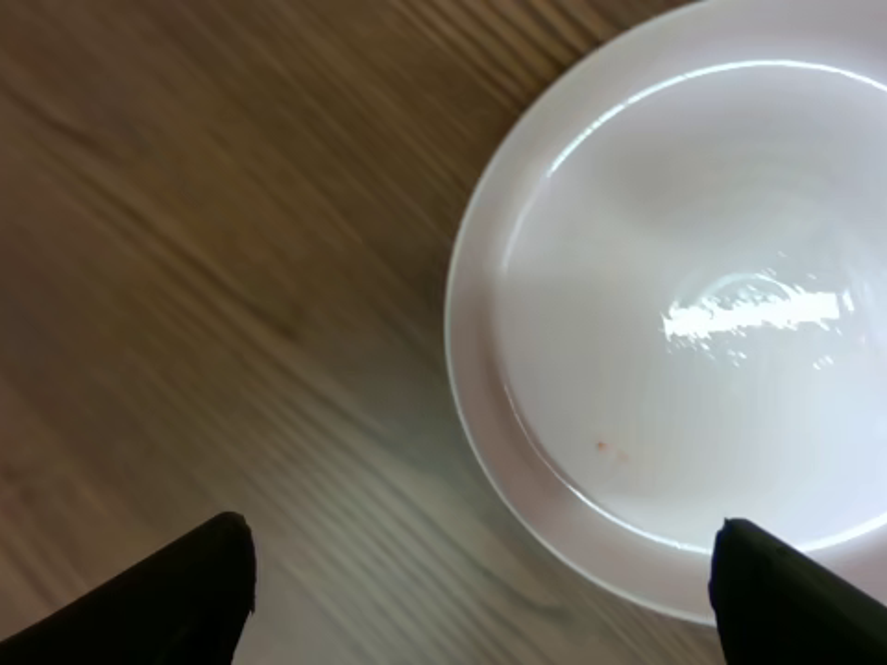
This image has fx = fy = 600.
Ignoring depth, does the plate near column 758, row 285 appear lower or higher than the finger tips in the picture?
In the picture, the plate near column 758, row 285 appears higher than the finger tips.
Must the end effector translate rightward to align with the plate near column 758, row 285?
yep
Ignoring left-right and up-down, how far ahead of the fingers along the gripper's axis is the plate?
Roughly 11.4 centimetres ahead of the tips.
